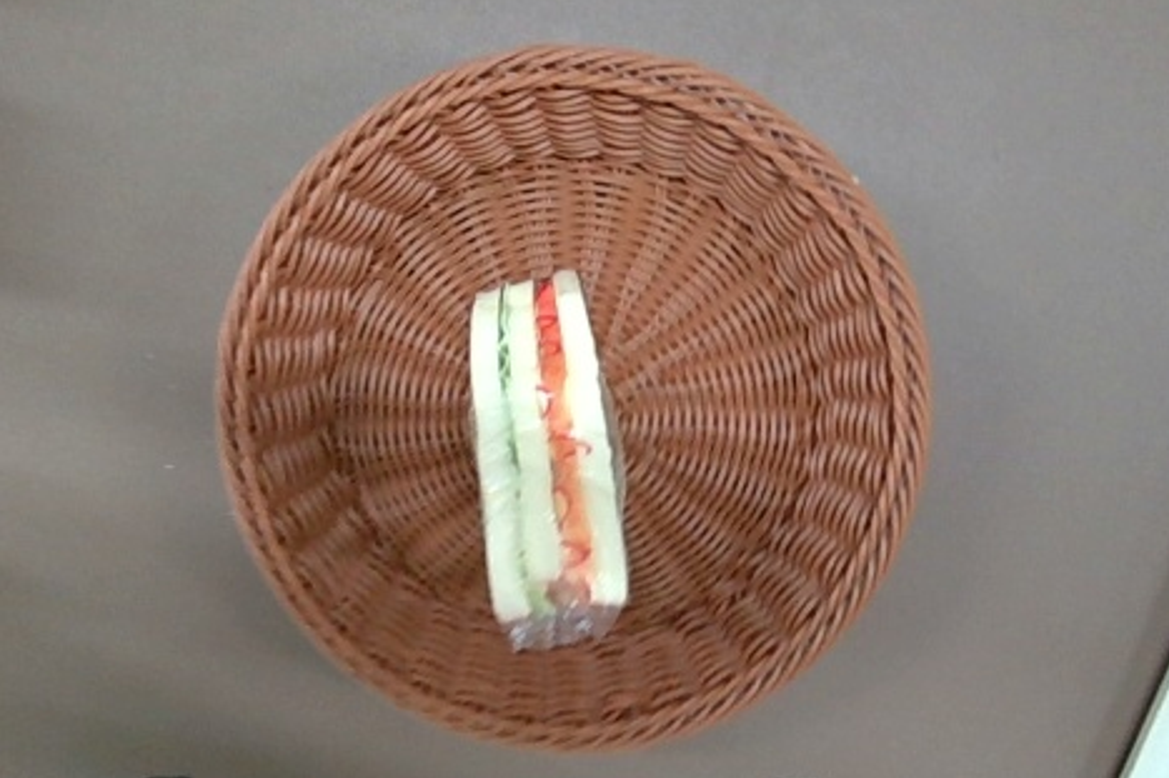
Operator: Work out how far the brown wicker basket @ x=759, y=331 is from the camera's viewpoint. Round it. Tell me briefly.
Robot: 43 centimetres.
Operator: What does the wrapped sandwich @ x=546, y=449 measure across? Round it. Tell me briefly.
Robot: 5 centimetres
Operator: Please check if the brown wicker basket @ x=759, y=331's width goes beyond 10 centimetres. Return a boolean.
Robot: true
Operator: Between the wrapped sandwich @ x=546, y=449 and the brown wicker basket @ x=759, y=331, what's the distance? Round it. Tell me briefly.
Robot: It comes to 13 centimetres.
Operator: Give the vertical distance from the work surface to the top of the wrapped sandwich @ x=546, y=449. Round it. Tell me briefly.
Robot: It reaches 13 centimetres.
